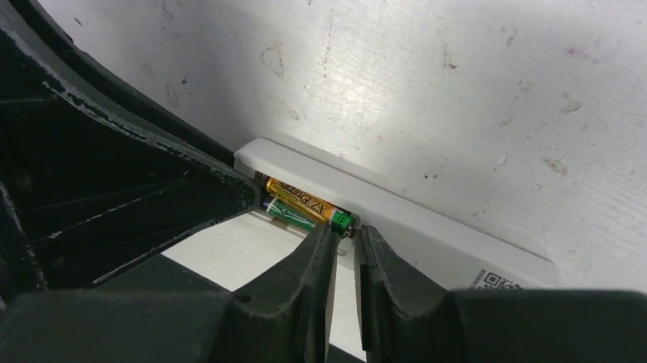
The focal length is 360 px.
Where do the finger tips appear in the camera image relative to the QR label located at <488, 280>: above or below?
above
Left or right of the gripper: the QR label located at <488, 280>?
right
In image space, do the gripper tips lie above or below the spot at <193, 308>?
above
